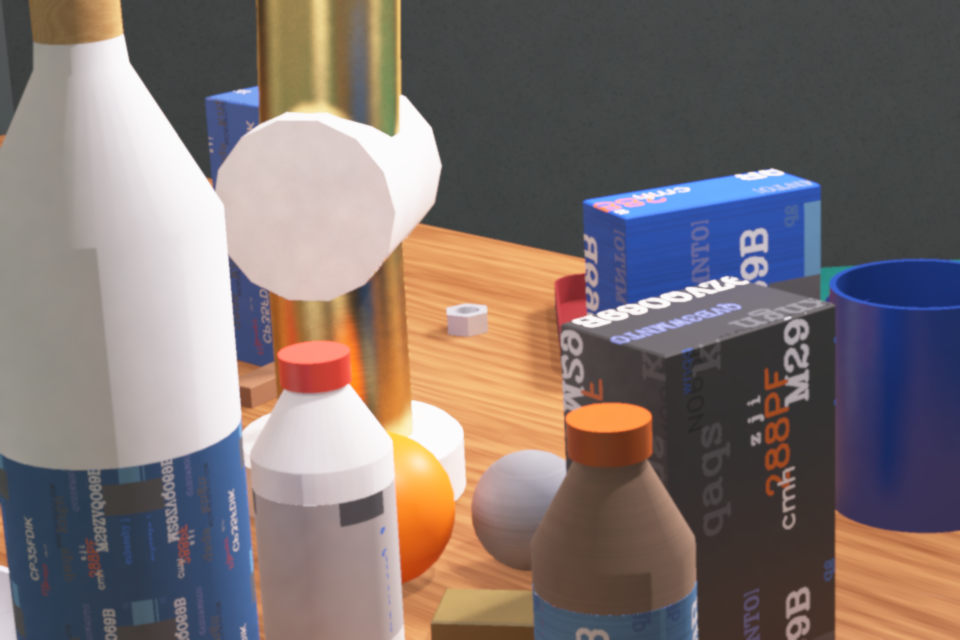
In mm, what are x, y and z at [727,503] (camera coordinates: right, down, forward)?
(97, 72, 850)

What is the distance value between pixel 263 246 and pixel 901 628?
13.72 inches

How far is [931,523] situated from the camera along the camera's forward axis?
1.040 metres

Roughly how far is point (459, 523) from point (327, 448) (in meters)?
0.207

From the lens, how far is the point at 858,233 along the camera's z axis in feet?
12.223

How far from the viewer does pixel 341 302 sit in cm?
106.0

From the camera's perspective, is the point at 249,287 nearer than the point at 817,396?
No

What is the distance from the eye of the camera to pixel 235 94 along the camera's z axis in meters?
1.321

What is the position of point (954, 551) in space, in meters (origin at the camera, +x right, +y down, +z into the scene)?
(0.223, 0.109, 1.020)

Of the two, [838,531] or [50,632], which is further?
[838,531]

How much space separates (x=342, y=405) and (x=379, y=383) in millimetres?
183

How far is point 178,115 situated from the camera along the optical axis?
3.609 meters

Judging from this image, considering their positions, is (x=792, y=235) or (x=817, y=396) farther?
(x=792, y=235)

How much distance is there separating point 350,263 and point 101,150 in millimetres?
324

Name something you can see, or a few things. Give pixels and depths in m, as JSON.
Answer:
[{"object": "ball", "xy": [515, 503], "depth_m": 0.992}]

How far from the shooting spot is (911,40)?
11.920 ft

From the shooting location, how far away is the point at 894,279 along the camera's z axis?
3.587 feet

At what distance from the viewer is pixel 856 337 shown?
1.032 m
